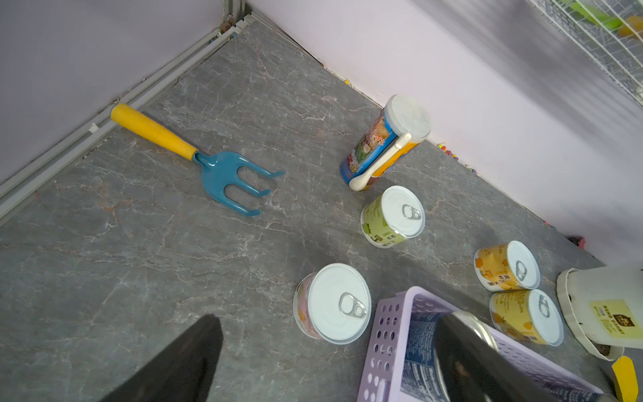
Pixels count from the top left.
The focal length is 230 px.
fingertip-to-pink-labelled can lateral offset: right: 0.8cm
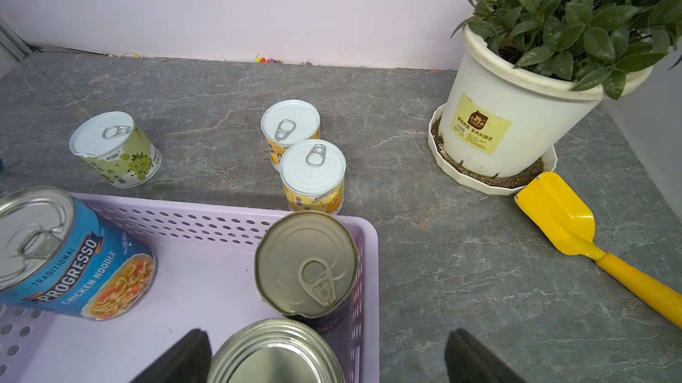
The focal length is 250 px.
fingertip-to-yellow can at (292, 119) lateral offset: left: 4.5cm
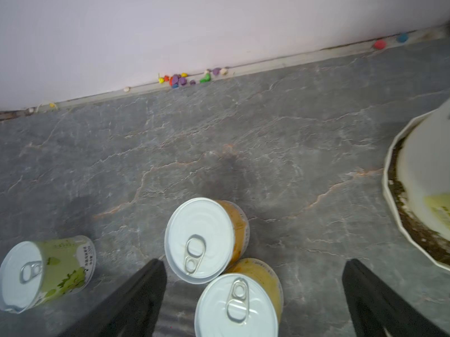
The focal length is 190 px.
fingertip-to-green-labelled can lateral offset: left: 24.7cm
